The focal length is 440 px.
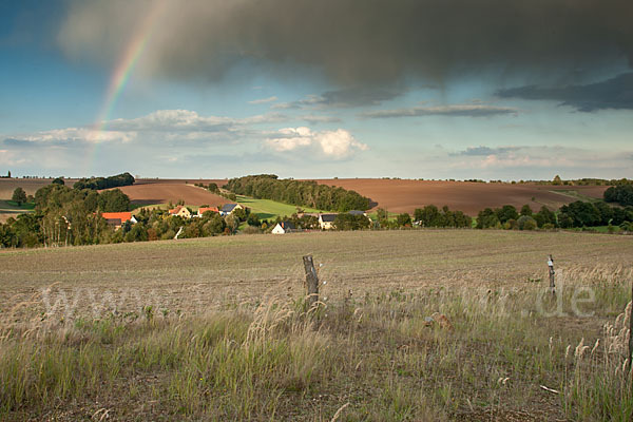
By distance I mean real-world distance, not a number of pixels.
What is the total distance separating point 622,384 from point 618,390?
0.10m

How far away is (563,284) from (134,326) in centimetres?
1268

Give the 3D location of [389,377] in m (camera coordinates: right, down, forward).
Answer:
(1.00, 2.26, 6.02)

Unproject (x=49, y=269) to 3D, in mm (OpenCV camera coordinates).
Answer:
(-22659, 4961, 37500)

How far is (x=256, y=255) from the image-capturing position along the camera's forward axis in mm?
46594

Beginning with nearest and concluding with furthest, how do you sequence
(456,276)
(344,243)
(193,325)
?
(193,325) → (456,276) → (344,243)

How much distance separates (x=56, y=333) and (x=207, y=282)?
17.2 m

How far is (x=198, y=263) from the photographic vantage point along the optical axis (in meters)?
40.6

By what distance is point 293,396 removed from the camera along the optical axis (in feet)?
18.4

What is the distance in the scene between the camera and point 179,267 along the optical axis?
37062 mm

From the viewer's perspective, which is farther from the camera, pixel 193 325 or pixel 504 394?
pixel 193 325

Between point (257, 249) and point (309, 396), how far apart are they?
48097 millimetres

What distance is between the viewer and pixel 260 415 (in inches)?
197

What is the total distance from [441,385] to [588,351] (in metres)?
3.60

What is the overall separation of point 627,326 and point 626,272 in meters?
12.8

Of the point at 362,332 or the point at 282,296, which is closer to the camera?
the point at 362,332

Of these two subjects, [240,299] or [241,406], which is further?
[240,299]

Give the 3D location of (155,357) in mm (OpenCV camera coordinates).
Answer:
(-2378, 2160, 6543)

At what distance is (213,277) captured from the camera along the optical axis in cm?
2706

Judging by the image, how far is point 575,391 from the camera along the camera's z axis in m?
5.76

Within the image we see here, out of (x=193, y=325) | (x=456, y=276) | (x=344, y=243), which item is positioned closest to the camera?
(x=193, y=325)

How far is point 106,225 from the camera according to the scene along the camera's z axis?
261 ft

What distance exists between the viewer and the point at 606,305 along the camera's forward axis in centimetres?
1141
